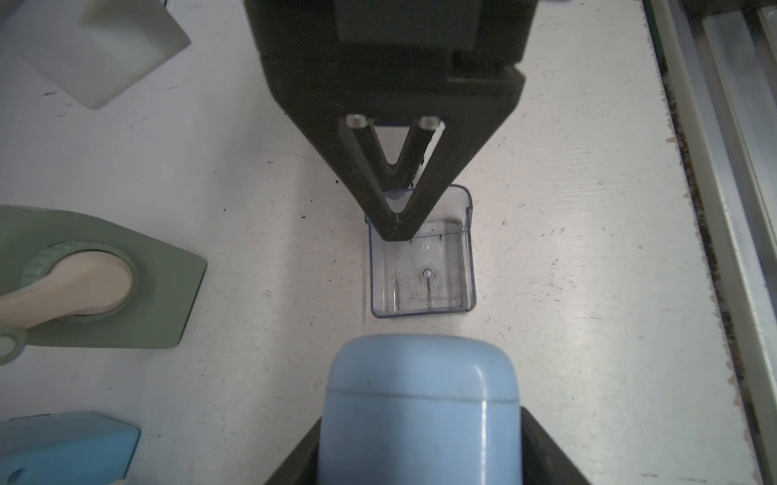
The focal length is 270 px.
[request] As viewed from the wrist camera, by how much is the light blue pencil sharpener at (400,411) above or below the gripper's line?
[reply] Up by 2.6 centimetres.
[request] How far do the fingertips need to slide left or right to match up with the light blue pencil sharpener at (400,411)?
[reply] Left by 0.3 centimetres.
